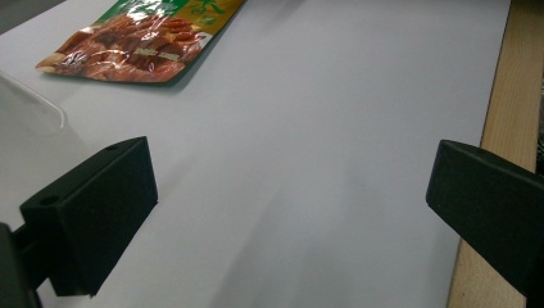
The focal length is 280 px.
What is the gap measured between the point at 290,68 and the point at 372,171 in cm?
11.3

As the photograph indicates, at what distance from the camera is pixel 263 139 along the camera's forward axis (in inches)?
7.23

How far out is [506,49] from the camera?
209 mm

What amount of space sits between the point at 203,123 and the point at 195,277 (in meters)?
0.105

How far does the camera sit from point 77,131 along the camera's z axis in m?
0.210

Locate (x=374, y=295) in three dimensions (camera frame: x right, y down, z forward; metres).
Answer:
(0.044, 0.061, 0.119)

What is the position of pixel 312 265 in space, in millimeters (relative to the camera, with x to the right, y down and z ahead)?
(19, 52, 131)

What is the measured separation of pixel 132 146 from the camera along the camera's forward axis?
0.082 meters

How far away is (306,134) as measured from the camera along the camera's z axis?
182 mm

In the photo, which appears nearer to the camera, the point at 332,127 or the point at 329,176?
the point at 329,176

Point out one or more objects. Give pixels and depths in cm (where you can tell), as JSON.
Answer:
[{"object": "packet", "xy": [140, 39], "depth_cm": 26.1}, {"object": "clear container", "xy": [32, 109]}]

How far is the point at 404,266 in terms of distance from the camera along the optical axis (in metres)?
0.125

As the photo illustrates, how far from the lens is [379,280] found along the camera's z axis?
12.3 cm

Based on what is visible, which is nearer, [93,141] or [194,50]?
[93,141]

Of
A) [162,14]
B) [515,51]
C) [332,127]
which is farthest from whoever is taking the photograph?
[162,14]

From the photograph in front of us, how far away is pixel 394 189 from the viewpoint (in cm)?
15.0

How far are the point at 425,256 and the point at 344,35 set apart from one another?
194 mm

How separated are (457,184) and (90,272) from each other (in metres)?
0.098
